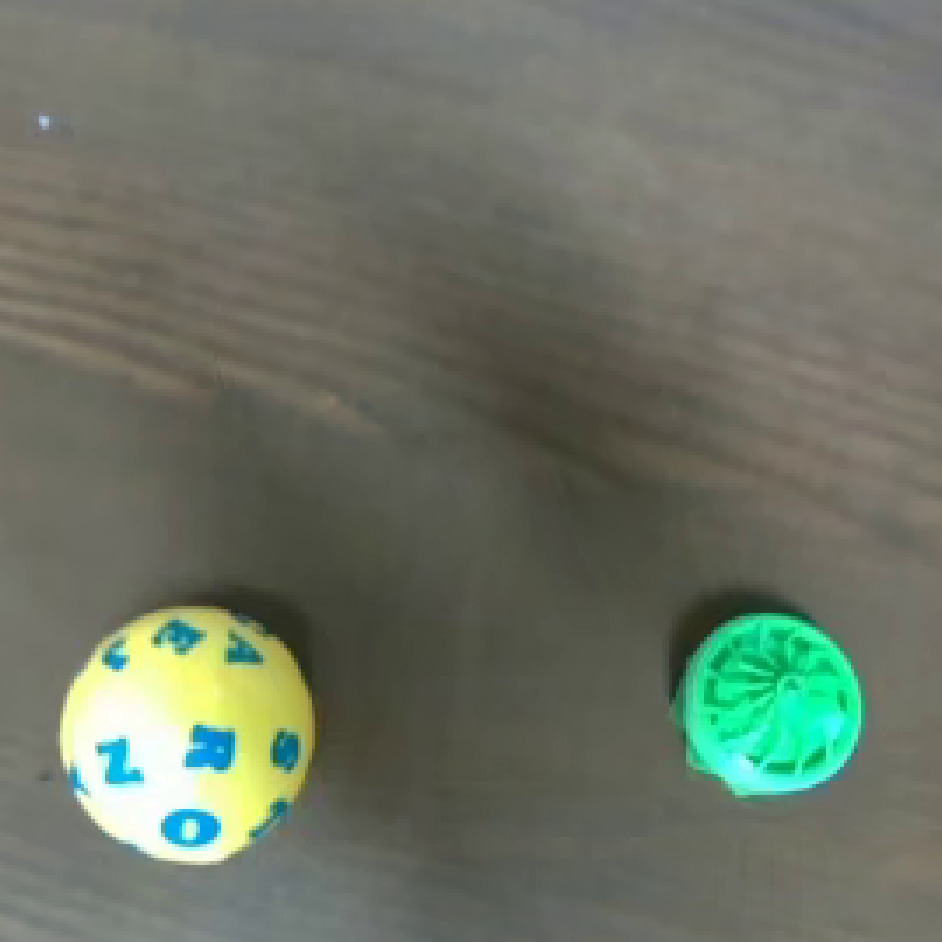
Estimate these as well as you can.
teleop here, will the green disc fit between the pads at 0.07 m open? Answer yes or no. yes
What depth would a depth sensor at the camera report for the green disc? approximately 0.322 m
